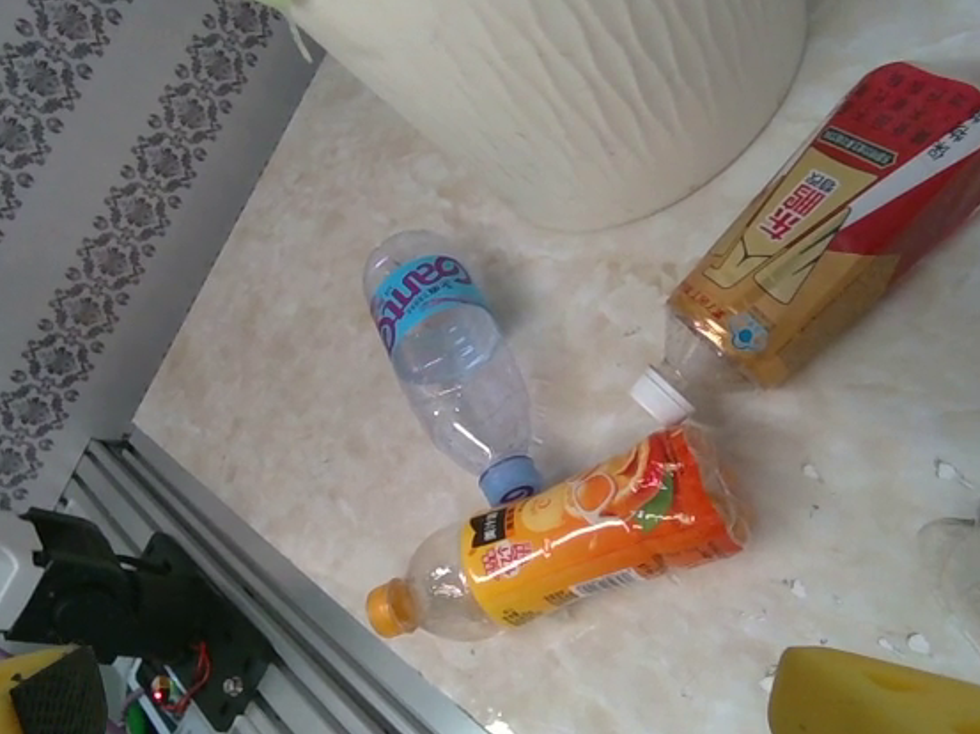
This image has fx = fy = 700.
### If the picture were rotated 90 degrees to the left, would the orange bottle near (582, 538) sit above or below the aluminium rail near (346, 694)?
above

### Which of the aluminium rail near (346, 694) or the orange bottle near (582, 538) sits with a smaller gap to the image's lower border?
the aluminium rail

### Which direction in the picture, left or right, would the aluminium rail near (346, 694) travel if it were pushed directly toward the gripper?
right

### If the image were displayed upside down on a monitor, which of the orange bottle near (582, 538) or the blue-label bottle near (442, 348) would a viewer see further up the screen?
the orange bottle

